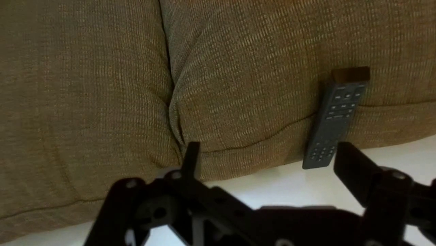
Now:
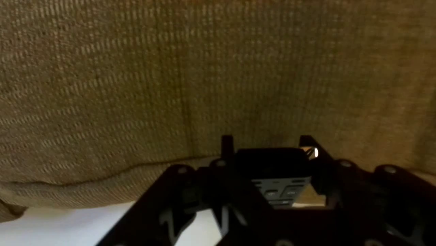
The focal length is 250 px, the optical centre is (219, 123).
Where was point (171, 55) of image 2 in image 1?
[313, 51]
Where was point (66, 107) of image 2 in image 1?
[257, 91]
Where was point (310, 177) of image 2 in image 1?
on the gripper
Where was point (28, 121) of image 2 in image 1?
[235, 104]
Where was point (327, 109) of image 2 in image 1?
[402, 62]
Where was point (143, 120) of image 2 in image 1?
[297, 91]
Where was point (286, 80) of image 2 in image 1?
[376, 50]
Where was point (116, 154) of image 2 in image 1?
[278, 118]
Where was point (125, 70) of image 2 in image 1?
[290, 64]
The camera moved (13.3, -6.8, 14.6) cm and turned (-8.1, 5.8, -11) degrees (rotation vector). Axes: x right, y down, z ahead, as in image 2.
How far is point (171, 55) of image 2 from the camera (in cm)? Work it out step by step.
In image 1: (313, 51)
Lens distortion: small
With the camera's turn undone = (313, 51) rotated by (8.1, -5.8, 11) degrees = (304, 32)
Disparity in x = 304 - 171 = 133 px
Pixels from centre = 304 - 219 = 85 px
Depth = (focal length * move right - pixels from centre * move ahead) / disparity = (250 * 13.3 - 85 * 14.6) / 133 = (3325 - 1241) / 133 = 2084 / 133 = 15.7 cm
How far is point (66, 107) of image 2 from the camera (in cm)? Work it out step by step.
In image 1: (257, 91)
Lens distortion: small
With the camera's turn undone = (257, 91) rotated by (8.1, -5.8, 11) degrees = (241, 61)
Disparity in x = 241 - 66 = 175 px
Pixels from centre = 241 - 219 = 22 px
Depth = (focal length * move right - pixels from centre * move ahead) / disparity = (250 * 13.3 - 22 * 14.6) / 175 = (3325 - 321.2) / 175 = 3003.8 / 175 = 17.2 cm
